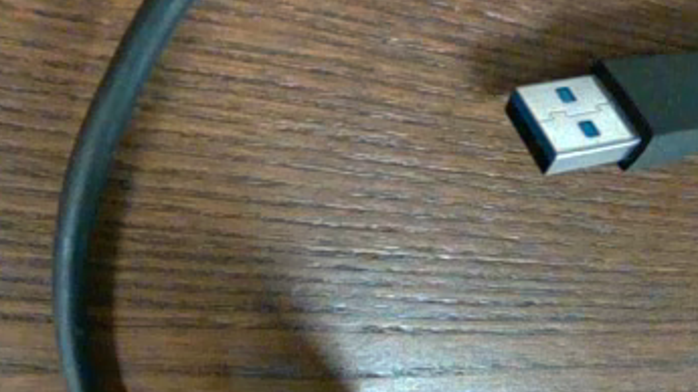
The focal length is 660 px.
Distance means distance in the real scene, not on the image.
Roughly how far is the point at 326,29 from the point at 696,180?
65 millimetres

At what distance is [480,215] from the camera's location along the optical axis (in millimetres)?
95

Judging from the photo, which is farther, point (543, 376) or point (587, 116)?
point (543, 376)

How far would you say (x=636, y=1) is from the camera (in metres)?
0.095

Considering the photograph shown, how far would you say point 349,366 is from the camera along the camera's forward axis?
0.094 m

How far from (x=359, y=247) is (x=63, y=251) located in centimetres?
3.8

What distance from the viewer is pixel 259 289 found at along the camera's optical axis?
0.087 meters

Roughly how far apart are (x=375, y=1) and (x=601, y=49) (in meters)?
0.035

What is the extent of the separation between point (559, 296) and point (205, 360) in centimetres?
5.5

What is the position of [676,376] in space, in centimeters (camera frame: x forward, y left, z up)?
(11.6, -5.9, -3.2)

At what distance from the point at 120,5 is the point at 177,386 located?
0.160 ft

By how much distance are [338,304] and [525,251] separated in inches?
1.17

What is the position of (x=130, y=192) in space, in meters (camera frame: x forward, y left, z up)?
(0.079, 0.027, 0.000)

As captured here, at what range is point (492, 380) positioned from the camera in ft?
0.339

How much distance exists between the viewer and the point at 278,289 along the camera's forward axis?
0.289ft

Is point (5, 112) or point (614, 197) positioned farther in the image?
point (614, 197)

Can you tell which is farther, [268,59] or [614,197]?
[614,197]

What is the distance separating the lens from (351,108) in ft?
0.281

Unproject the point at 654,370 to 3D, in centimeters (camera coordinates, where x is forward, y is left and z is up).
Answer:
(11.4, -5.4, -3.1)

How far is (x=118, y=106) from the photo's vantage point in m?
0.075

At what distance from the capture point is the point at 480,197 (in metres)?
0.095
